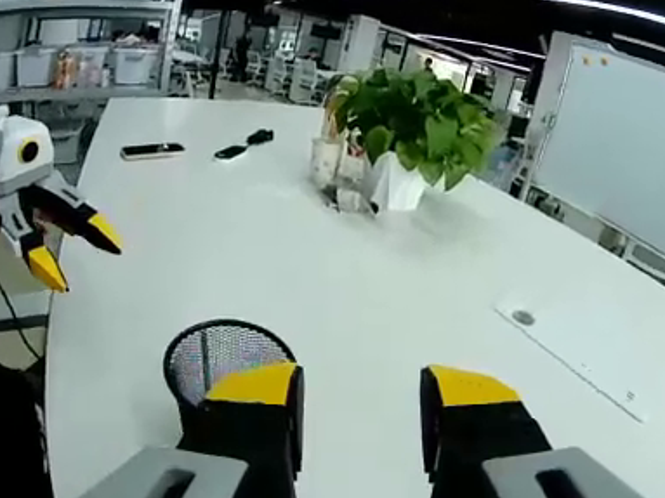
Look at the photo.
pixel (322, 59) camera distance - 5.41 m
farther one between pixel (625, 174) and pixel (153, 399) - pixel (625, 174)
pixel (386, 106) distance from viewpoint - 0.65 m
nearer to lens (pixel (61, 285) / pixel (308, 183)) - pixel (61, 285)
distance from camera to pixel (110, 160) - 0.72 m
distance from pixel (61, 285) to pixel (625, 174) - 1.42 m
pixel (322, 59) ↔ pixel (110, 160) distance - 5.52 m
